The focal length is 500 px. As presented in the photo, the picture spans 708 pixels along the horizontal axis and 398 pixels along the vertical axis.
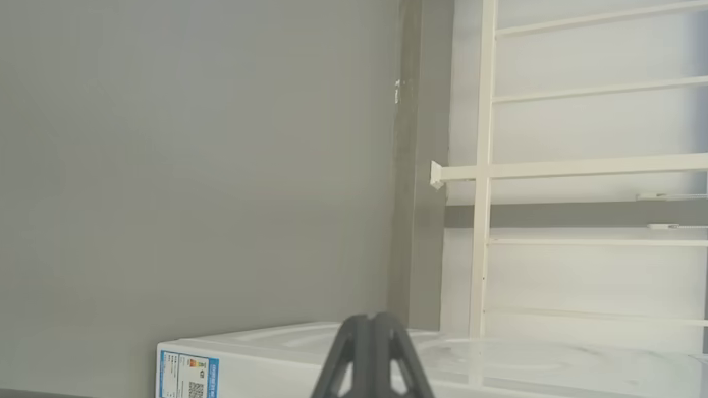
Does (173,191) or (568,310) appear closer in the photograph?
(173,191)

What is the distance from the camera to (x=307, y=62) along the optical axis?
96.0 cm

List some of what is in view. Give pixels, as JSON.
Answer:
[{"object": "white railing", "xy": [651, 159]}]

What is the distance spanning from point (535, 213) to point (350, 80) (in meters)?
0.504

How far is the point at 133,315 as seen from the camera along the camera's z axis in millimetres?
642

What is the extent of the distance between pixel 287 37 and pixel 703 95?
2.693ft

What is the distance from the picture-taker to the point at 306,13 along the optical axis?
0.965 meters

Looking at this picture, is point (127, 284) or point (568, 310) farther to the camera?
point (568, 310)

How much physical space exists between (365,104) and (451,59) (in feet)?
0.970

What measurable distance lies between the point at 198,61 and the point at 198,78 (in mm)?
25

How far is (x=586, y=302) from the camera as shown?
41.55 inches

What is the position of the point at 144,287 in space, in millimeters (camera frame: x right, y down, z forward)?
(-272, 116, 657)

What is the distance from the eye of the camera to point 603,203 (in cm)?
105.2

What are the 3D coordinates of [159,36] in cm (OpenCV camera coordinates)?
(-26.1, -21.8, 70.3)

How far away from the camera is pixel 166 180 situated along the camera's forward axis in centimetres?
69.8

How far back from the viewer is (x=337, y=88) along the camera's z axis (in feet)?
3.398

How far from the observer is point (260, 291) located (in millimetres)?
828

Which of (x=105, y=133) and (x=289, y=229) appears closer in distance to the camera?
(x=105, y=133)
